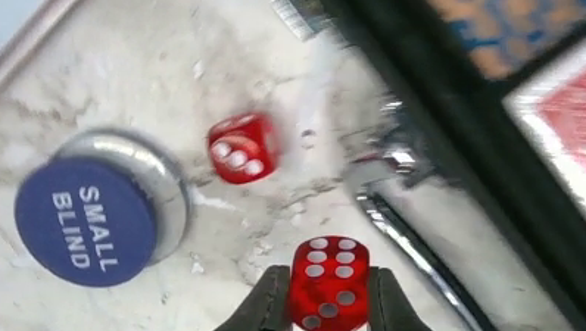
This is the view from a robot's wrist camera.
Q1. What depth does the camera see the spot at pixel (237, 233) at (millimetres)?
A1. 223 millimetres or so.

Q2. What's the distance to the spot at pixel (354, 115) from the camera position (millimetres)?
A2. About 202 millimetres from the camera.

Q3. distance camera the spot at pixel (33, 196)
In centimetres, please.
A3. The camera is 21.9 centimetres from the spot at pixel (33, 196).

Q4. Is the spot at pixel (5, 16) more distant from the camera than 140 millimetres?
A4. yes

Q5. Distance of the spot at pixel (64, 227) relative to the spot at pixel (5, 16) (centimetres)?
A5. Straight line: 6.8 centimetres.

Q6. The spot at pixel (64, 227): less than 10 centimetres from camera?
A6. no

